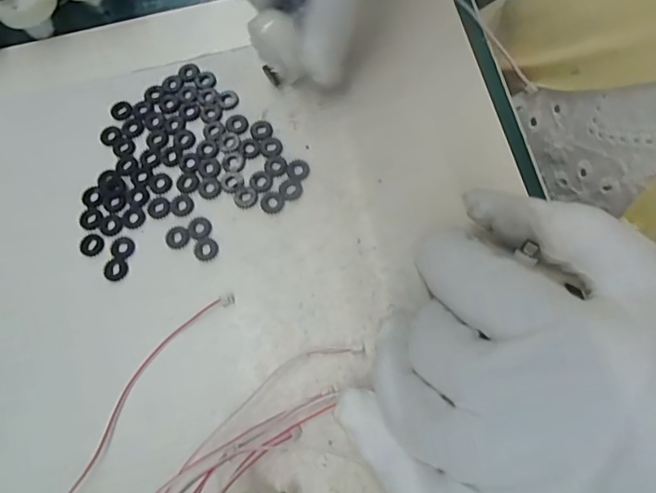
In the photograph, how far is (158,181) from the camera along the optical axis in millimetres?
215

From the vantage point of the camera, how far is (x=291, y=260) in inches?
7.87

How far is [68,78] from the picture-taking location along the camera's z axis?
24.0 cm

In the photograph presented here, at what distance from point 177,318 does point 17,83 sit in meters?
0.162

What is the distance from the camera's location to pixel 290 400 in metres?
0.181

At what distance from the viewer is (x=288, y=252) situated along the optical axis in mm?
201

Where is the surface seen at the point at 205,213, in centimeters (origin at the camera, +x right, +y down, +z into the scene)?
(-5.6, -1.5, 20.8)

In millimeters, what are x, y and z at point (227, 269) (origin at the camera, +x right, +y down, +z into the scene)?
(-44, 10, 200)

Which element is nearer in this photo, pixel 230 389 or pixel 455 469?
pixel 455 469

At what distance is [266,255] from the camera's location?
7.92 inches

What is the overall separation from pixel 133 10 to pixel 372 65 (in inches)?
5.38

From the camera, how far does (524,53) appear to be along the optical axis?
22.1 centimetres

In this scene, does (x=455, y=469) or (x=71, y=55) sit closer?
(x=455, y=469)

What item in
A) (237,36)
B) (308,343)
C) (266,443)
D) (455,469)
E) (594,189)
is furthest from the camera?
(237,36)

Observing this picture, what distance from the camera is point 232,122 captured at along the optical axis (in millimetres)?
221

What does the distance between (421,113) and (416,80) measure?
0.020 meters

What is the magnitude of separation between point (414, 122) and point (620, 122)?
8.4 cm

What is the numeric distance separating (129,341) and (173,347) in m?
0.020

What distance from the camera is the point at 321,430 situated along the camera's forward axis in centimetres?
17.8

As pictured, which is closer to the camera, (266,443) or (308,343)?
(266,443)

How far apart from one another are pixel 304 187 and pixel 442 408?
11.3 centimetres

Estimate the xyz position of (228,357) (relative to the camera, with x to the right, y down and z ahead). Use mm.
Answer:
(-41, 46, 188)

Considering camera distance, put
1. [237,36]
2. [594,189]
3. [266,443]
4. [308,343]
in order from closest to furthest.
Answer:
[266,443] < [308,343] < [594,189] < [237,36]
